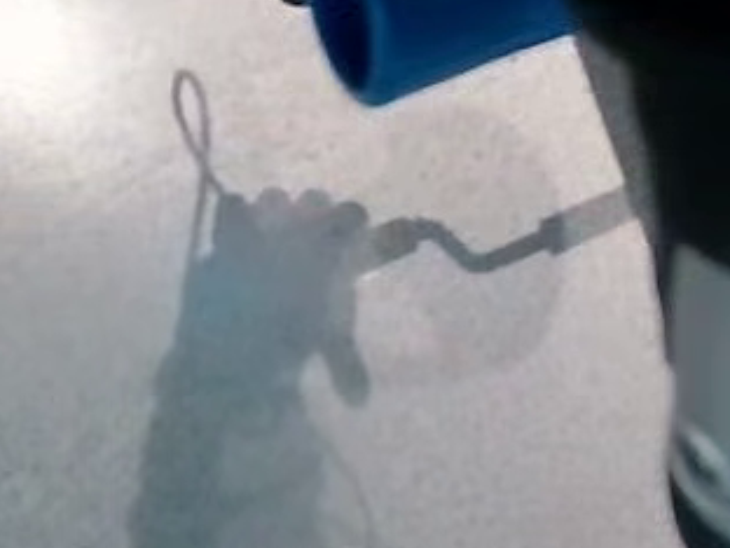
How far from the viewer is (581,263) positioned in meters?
0.49

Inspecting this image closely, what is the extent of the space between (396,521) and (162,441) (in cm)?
14.8

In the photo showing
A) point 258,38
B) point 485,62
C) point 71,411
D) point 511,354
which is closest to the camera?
point 485,62

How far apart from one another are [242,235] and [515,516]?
0.814 feet

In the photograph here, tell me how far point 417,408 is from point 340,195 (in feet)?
0.46

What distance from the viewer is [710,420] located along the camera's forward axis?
0.336ft

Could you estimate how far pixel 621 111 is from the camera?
0.51 metres

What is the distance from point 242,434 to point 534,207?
23.6 centimetres

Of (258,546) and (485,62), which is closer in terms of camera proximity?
(485,62)

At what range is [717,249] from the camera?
0.08 metres

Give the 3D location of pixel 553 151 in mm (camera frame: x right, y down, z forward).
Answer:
(127, -83, 488)

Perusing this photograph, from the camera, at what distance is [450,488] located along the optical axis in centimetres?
45.9

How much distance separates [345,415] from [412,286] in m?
0.09

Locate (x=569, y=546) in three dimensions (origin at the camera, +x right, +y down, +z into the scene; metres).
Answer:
(0.133, 0.177, 0.482)

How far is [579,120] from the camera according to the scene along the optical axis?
1.625 ft

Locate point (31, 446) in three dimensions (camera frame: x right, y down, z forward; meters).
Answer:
(-0.174, 0.090, 0.389)

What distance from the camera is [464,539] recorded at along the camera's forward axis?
1.510 feet

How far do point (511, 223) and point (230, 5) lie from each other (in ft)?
0.73

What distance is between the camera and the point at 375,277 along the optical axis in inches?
17.68

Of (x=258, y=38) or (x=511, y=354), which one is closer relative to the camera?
(x=258, y=38)

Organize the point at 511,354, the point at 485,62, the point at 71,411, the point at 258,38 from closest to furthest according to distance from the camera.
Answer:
1. the point at 485,62
2. the point at 71,411
3. the point at 258,38
4. the point at 511,354

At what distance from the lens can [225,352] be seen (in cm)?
42.0

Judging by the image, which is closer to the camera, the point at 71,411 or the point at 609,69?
the point at 71,411
